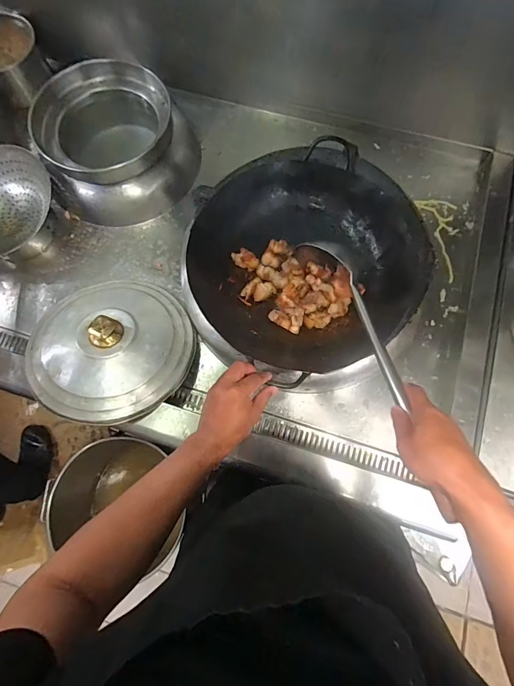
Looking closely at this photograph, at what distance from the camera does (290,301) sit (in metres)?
0.76

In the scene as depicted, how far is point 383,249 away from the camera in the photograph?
2.466 feet

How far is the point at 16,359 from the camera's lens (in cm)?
76.1

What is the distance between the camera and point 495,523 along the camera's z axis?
35.1 cm

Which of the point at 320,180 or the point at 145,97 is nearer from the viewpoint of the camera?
the point at 320,180

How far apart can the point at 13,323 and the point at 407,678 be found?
0.97 metres

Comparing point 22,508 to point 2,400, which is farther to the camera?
point 2,400

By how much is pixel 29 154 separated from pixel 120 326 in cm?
46.6

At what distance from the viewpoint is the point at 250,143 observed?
3.088 ft

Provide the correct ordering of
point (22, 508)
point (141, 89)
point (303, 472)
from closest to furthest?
point (303, 472) → point (141, 89) → point (22, 508)

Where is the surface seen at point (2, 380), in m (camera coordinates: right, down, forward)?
(-0.534, 0.080, 0.759)

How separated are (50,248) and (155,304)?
336 millimetres

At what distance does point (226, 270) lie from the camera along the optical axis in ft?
2.48

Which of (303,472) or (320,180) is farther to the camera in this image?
(320,180)

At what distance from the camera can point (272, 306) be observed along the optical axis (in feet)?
2.49

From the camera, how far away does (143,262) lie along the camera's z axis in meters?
0.88

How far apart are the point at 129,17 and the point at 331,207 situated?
0.79 metres

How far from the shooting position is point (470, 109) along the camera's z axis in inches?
43.60

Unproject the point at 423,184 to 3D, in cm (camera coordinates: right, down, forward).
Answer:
(41.8, -39.7, 90.8)

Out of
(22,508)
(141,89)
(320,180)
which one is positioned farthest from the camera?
(22,508)

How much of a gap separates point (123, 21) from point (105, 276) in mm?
711

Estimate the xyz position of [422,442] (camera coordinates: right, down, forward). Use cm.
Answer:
(19.2, 11.5, 41.9)

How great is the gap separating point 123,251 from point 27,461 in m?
0.97
